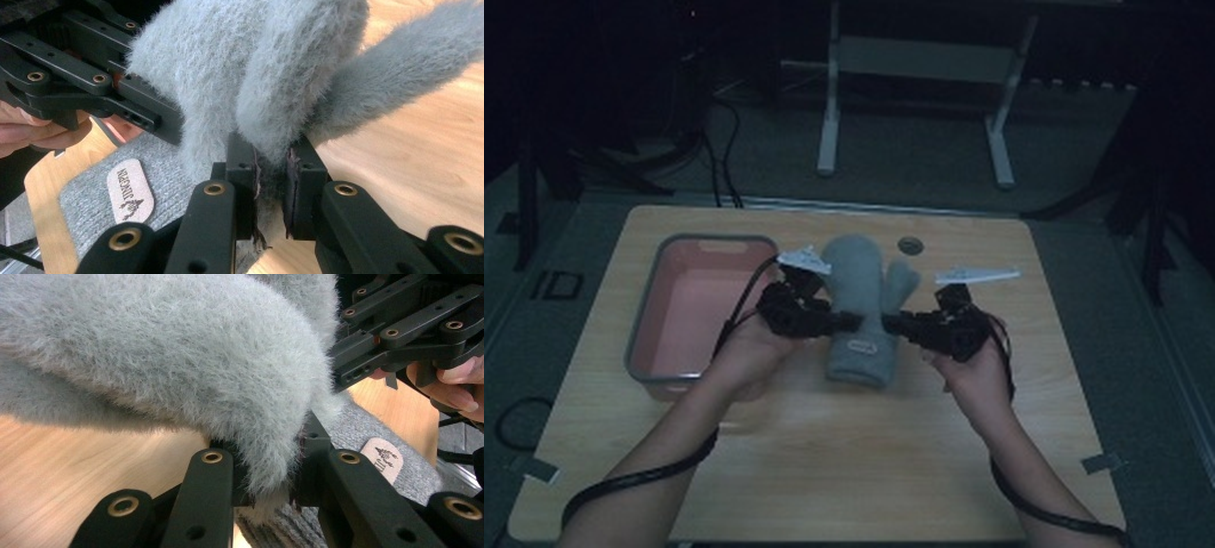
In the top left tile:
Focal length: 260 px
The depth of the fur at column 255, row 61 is 8.1 cm.
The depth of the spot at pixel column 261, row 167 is 8.9 cm.
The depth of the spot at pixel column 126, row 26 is 15.3 cm.
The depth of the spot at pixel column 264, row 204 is 9.1 cm.
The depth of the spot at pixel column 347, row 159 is 26.1 cm.
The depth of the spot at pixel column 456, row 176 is 21.7 cm.
